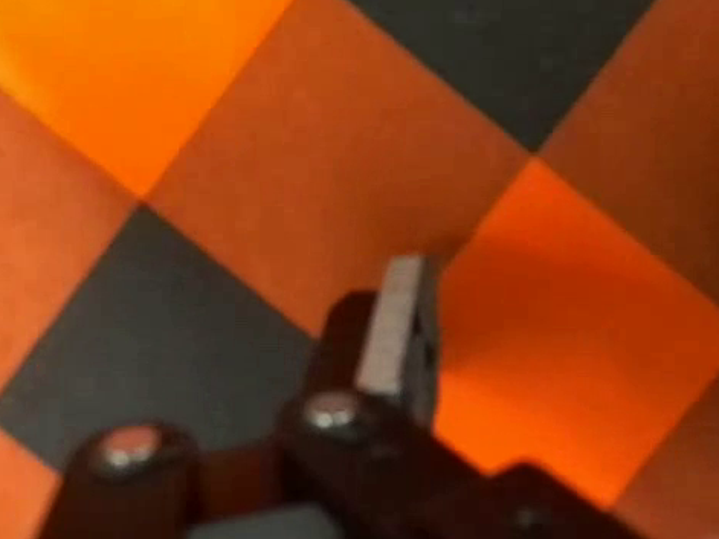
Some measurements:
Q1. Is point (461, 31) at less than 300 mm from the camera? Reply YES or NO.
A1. YES

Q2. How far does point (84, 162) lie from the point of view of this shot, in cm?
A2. Roughly 16.6 cm.

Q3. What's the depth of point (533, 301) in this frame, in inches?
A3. Roughly 6.3 in.

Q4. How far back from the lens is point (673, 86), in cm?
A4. 15.1 cm from the camera.

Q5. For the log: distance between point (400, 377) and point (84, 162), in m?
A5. About 0.064 m.

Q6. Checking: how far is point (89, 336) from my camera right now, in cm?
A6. Maybe 17.2 cm.

